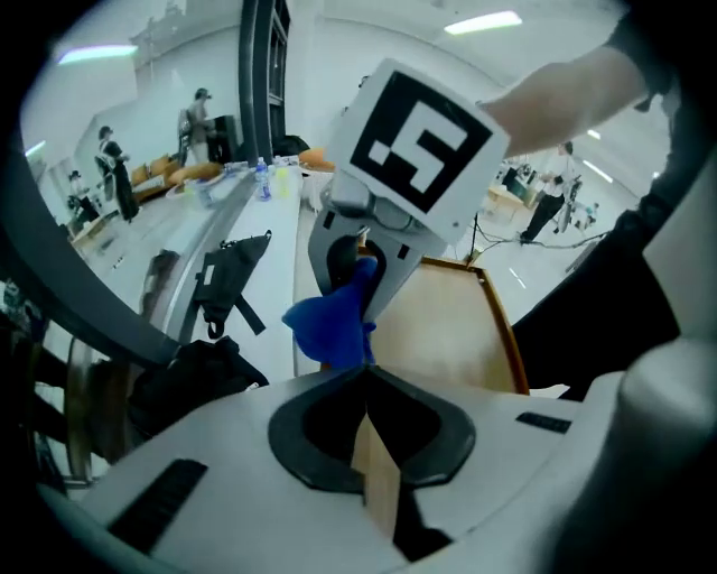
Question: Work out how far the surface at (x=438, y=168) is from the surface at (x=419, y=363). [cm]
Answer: roughly 20.0 centimetres

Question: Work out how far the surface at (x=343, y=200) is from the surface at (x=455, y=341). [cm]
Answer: roughly 23.1 centimetres

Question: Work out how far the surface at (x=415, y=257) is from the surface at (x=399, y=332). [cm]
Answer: roughly 11.6 centimetres

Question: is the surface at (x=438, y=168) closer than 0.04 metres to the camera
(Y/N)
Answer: N

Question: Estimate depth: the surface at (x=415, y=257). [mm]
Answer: roughly 133 millimetres

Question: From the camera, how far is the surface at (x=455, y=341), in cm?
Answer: roughly 21.8 centimetres

